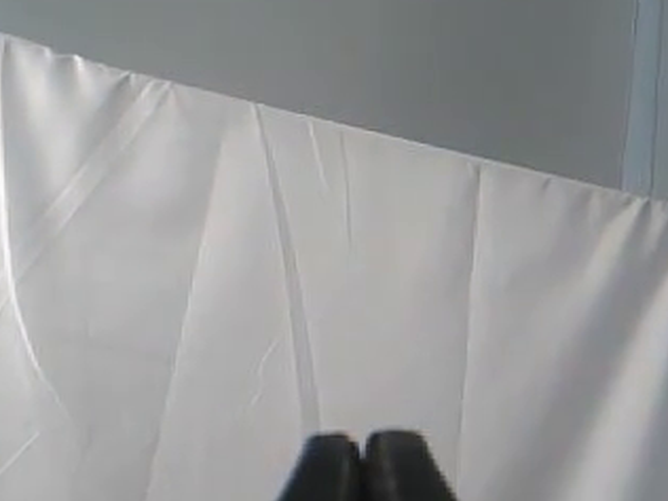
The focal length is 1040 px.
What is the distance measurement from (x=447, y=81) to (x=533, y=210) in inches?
7.71

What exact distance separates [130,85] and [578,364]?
54.2cm

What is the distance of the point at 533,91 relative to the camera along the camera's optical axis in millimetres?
1233

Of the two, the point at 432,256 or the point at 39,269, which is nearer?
the point at 39,269

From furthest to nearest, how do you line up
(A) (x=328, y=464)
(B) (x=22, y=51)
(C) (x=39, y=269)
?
(B) (x=22, y=51) > (C) (x=39, y=269) > (A) (x=328, y=464)

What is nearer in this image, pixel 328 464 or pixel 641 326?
pixel 328 464

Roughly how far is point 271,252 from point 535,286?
27.7 centimetres

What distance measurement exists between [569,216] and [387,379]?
283 millimetres

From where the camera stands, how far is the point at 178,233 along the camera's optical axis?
3.400 ft

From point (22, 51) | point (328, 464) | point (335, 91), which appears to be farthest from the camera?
point (335, 91)

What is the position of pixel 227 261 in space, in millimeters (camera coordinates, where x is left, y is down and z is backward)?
(106, 10, -1039)

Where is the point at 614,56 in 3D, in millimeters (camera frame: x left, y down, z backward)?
(-346, -240, -1274)

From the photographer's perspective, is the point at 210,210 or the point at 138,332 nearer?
the point at 138,332

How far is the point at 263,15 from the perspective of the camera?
1.181m

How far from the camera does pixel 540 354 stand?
104.6 cm

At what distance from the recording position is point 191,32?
115.4 centimetres

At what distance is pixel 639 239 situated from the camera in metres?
1.121

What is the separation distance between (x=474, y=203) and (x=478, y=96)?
164 mm

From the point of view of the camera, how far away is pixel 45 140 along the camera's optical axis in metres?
1.019

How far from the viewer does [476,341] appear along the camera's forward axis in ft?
3.418

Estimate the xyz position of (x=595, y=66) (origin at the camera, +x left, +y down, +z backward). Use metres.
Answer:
(-0.320, -0.225, -1.264)

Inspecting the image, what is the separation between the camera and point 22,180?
995 millimetres

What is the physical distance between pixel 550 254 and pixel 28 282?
52.7 cm
